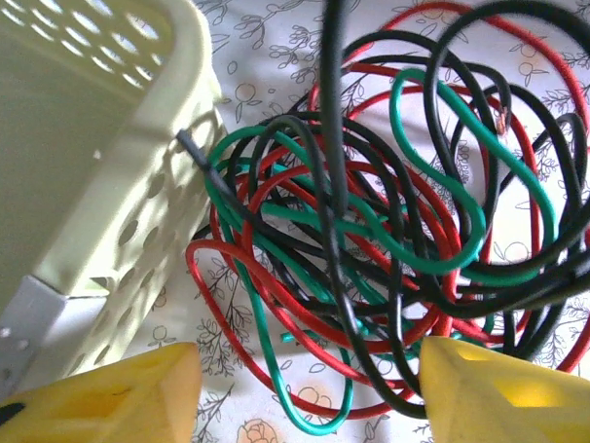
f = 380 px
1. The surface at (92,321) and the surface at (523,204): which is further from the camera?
The surface at (523,204)
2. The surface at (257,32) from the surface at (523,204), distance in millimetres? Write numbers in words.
One hundred thirty-eight millimetres
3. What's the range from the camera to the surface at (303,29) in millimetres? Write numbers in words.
One hundred seventy-two millimetres
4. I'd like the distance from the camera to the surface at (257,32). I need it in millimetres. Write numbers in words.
One hundred seventy-three millimetres
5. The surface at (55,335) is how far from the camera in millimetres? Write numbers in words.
Seventy-seven millimetres
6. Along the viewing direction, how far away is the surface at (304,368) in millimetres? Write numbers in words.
One hundred forty-seven millimetres
